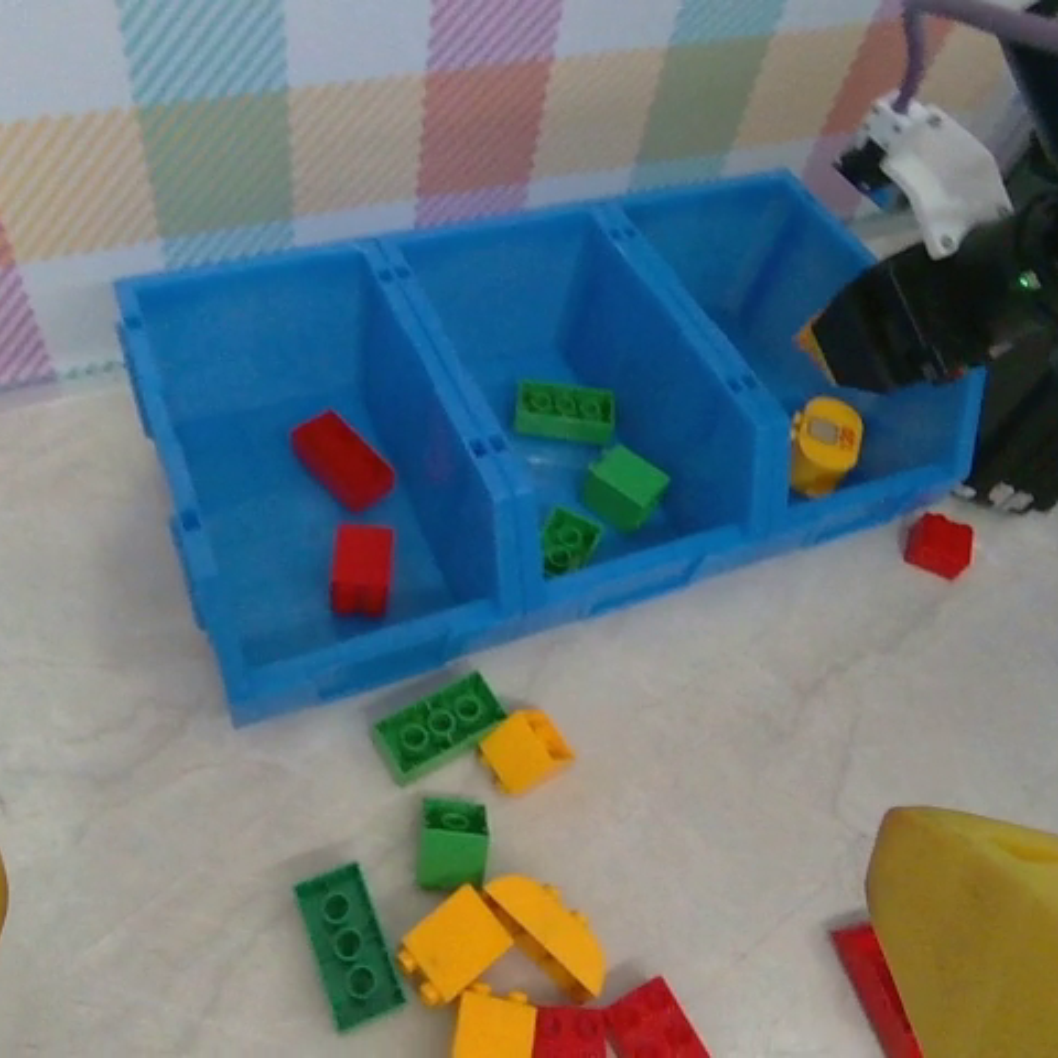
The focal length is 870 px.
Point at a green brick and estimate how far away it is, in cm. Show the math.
Position in the image: (455, 825)
Edge pixels: (422, 842), (488, 848)
Apparent size = sqrt((488 - 422)**2 + (848 - 842)**2) = 66 px
Actual size ~ 3.0 cm
Distance = focal length * actual size / apparent size = 870 * 3.0 / 66 = 39.5 cm
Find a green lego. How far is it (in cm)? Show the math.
Position in the image: (362, 986)
Edge pixels: (316, 956), (382, 936)
Apparent size = sqrt((382 - 316)**2 + (956 - 936)**2) = 69 px
Actual size ~ 3.0 cm
Distance = focal length * actual size / apparent size = 870 * 3.0 / 69 = 37.8 cm
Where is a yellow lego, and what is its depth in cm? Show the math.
Position in the image: (523, 750)
Edge pixels: (505, 720), (541, 778)
Apparent size = sqrt((541 - 505)**2 + (778 - 720)**2) = 68 px
Actual size ~ 3.3 cm
Distance = focal length * actual size / apparent size = 870 * 3.3 / 68 = 42.2 cm
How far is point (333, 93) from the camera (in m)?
0.517
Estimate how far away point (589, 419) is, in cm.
56.4
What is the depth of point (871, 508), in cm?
51.2
